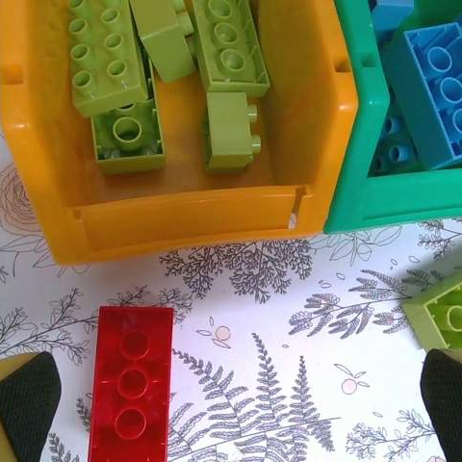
<question>In the wrist camera image, does the long red brick at (131, 380) need to be moved right or left to be at the green bin at (423, 207)?</question>
<answer>right</answer>
<question>Would the gripper fingertips undershoot the green bin at (423, 207) given a forward move of 5 cm?</question>
<answer>Yes</answer>
<question>Is a 2.5 cm forward movement of the gripper going to overshoot the long red brick at (131, 380) with the fingertips?</question>
<answer>No</answer>
<question>Going by the picture alone, is the green bin at (423, 207) up or down from the long red brick at (131, 380)? One word.</question>
<answer>up</answer>
